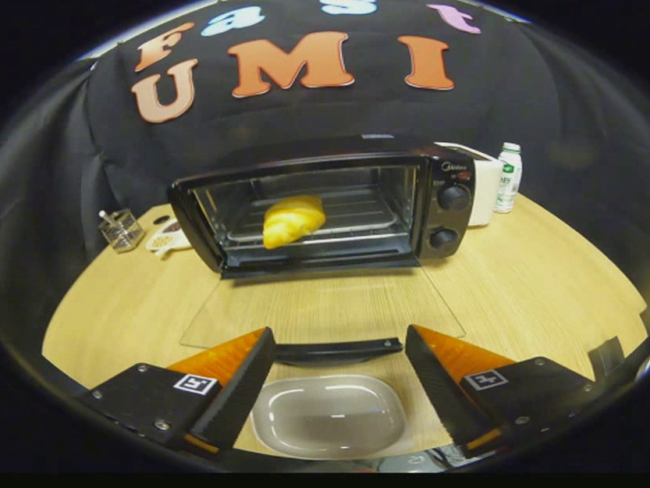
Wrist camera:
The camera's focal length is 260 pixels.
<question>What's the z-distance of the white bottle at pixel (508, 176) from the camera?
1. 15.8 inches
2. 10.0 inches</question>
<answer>1</answer>
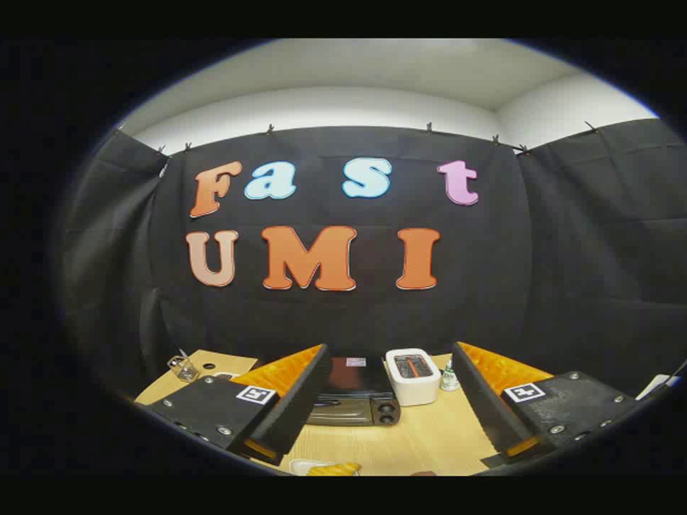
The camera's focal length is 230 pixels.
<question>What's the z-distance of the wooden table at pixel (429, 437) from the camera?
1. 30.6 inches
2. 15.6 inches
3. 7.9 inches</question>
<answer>2</answer>
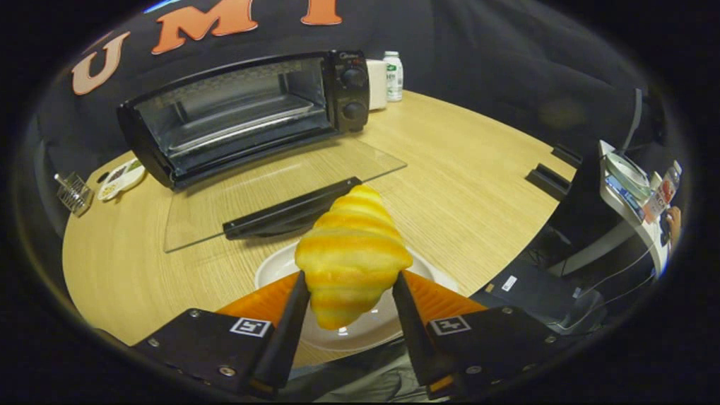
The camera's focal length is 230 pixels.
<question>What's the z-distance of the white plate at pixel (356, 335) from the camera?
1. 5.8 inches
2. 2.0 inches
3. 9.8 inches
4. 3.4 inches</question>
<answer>1</answer>
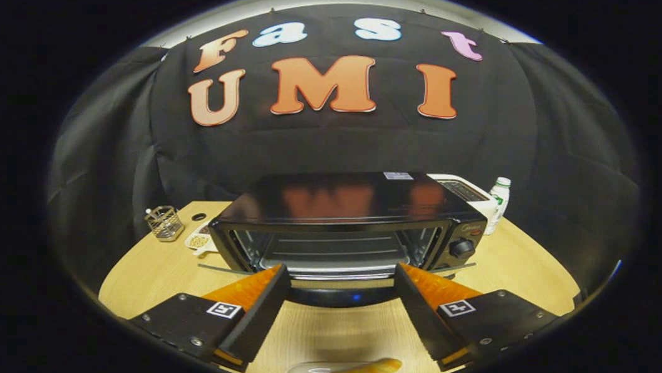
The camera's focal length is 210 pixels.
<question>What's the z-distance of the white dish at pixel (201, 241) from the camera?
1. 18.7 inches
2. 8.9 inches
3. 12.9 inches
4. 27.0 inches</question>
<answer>1</answer>
